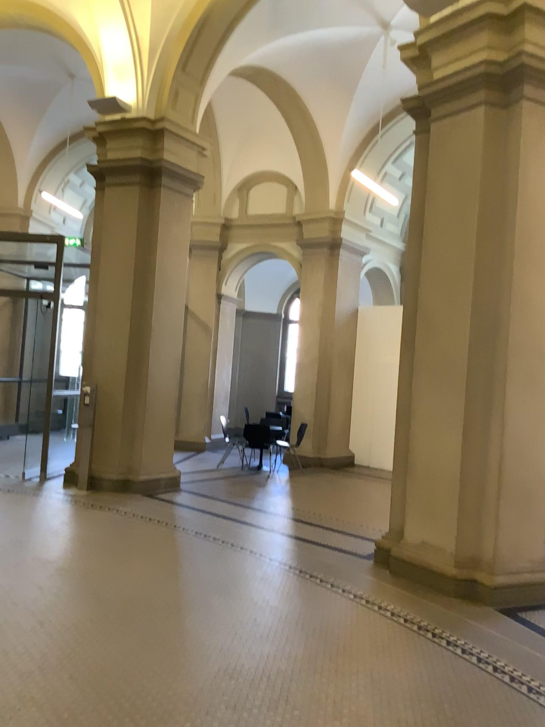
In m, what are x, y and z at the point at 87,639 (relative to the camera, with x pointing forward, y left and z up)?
(3.48, 1.06, -1.63)

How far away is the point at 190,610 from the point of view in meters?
4.00

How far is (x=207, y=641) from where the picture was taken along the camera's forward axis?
140 inches

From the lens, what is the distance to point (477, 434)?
15.8 ft

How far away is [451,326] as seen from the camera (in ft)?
16.4

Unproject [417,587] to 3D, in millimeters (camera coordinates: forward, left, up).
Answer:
(4777, -1152, -1834)

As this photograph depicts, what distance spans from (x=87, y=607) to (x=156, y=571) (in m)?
0.82

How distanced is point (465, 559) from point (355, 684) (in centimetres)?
197

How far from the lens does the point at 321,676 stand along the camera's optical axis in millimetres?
3271

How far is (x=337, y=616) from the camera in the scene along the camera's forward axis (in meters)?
4.11

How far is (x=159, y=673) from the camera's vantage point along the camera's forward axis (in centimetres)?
315

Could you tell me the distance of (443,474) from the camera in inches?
195

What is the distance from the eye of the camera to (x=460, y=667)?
3502 mm

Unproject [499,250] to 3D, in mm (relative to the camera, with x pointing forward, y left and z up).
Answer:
(4816, -1818, 841)
